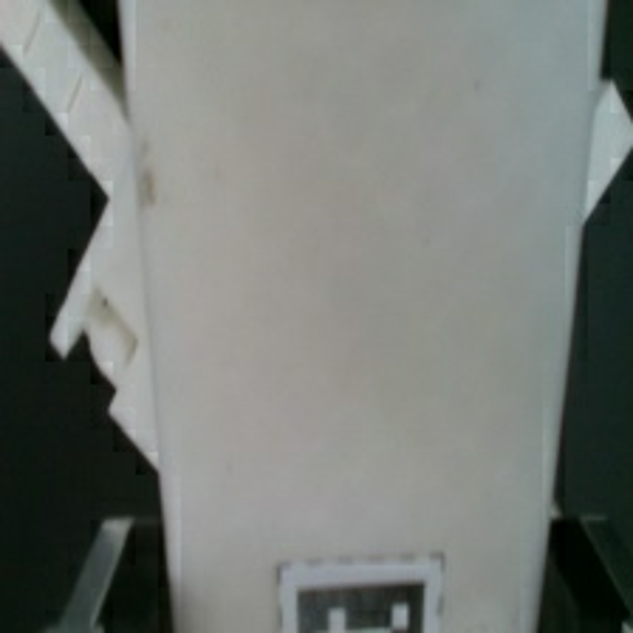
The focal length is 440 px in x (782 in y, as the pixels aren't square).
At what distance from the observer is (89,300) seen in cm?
10.2

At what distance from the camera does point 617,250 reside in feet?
0.792

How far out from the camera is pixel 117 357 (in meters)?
0.105

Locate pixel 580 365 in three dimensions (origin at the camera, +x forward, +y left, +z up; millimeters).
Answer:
(251, -145, -17)

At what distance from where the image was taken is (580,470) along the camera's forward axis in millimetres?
263

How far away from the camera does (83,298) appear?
10.2cm

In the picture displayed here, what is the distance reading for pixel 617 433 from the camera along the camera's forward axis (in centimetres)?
26.3

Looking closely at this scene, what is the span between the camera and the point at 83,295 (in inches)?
3.99

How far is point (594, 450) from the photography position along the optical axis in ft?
0.860

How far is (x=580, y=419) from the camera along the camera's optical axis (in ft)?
0.845

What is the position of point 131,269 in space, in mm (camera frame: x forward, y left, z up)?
(101, 43, 5)
